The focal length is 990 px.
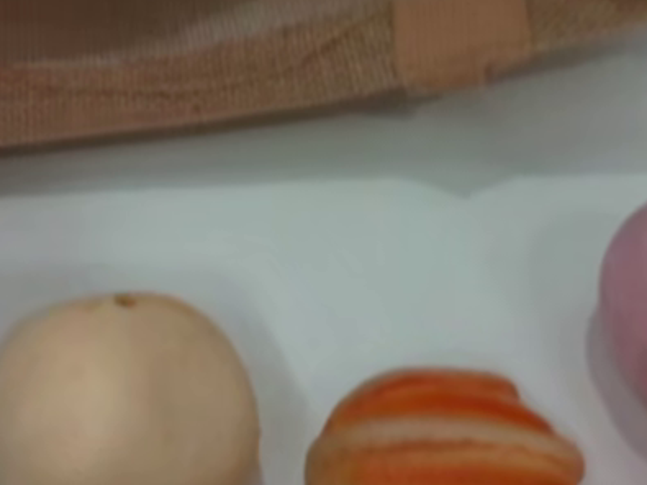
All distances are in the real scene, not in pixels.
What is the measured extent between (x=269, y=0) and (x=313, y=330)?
0.115 metres

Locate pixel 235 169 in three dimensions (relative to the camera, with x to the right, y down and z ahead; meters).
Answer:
(-0.028, -0.023, 0.307)

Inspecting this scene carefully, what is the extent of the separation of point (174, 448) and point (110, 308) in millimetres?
35

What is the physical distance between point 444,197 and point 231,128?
71mm

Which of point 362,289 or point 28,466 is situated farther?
point 362,289

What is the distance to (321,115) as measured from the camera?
0.322 metres

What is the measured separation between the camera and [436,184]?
1.019 ft

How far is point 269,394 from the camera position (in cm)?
26.8

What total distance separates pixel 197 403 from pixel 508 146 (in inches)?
5.82

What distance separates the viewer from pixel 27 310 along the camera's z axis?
276 mm

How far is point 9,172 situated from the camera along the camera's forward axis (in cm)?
30.0

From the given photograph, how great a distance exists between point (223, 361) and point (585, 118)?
161 millimetres

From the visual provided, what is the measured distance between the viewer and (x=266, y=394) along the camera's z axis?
268 mm

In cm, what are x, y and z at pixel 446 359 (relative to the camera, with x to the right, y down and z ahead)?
(3.4, 3.2, 27.8)

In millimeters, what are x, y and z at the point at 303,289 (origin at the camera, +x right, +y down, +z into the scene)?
(-6, 13, 286)

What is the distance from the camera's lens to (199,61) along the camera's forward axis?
0.312m

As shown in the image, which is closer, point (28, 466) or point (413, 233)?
point (28, 466)

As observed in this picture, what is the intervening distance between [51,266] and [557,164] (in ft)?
0.523

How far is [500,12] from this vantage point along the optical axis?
0.301m

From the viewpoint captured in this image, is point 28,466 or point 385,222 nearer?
point 28,466

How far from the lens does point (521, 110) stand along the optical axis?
1.082 ft
